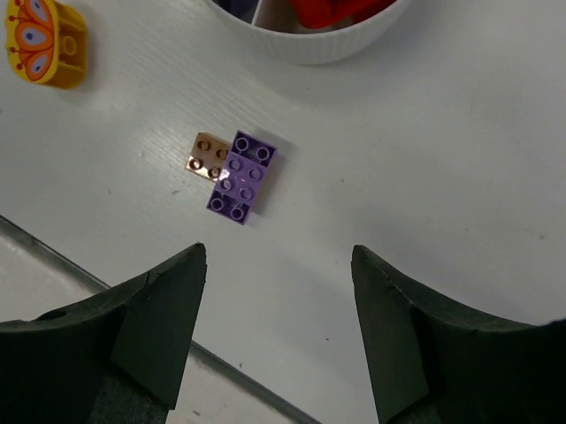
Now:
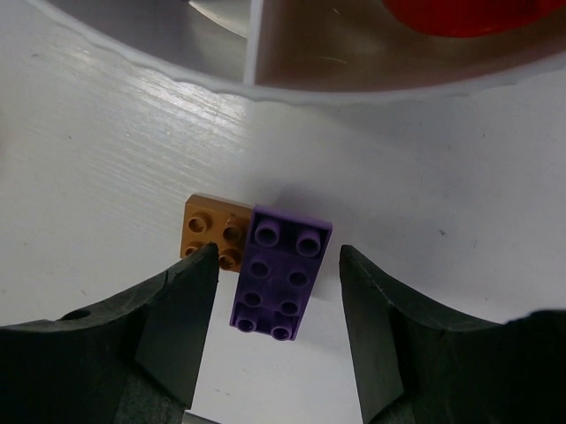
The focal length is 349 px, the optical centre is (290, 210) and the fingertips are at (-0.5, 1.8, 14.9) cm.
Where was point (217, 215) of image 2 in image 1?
[214, 144]
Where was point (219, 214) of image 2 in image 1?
[216, 143]
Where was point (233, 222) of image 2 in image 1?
[223, 147]
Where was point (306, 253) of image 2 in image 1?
[261, 158]
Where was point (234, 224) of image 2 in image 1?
[223, 148]
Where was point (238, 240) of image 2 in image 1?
[224, 155]
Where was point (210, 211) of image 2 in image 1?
[212, 139]
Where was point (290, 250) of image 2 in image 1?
[253, 155]
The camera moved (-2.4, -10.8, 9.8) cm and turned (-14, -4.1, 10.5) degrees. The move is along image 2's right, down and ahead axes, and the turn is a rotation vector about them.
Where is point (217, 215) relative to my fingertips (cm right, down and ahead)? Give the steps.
Same point in image 1: (214, 144)
Lens distortion: small
Without the rotation = (214, 144) rotated by (14, 4.1, -10.5) degrees = (216, 66)
Shift in y = 66 - 215 = -149 px
Pixels from centre = 66 - 210 = -144 px
Depth = (focal length × move down - pixels from centre × move ahead) / shift = (349 × (-10.8) - (-144) × 9.8) / (-149) = (-3769.2 - (-1411.2)) / (-149) = -2358 / (-149) = 15.8 cm
Right of the camera = (x - centre x) × depth / focal length = (217 - 290) × 15.8 / 349 = -3.3 cm
Down from the camera = (y - centre y) × depth / focal length = (215 - 210) × 15.8 / 349 = 0.2 cm
Offset = (right, down, depth) - fingertips = (-3.3, 0.2, 15.8) - (-0.5, 1.8, 14.9) = (-2.8, -1.6, 0.9) cm
If I closed now, would that point be between the fingertips? no
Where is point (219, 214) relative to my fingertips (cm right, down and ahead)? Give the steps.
Same point in image 1: (216, 143)
Lens distortion: small
Without the rotation = (216, 143) rotated by (14, 4.1, -10.5) degrees = (217, 64)
Shift in y = 64 - 214 = -150 px
Pixels from centre = 64 - 210 = -146 px
Depth = (focal length × move down - pixels from centre × move ahead) / shift = (349 × (-10.8) - (-146) × 9.8) / (-150) = (-3769.2 - (-1430.8)) / (-150) = -2338.4 / (-150) = 15.6 cm
Right of the camera = (x - centre x) × depth / focal length = (219 - 290) × 15.6 / 349 = -3.2 cm
Down from the camera = (y - centre y) × depth / focal length = (214 - 210) × 15.6 / 349 = 0.2 cm
Offset = (right, down, depth) - fingertips = (-3.2, 0.2, 15.6) - (-0.5, 1.8, 14.9) = (-2.7, -1.6, 0.7) cm
If I closed now, would that point be between the fingertips? no
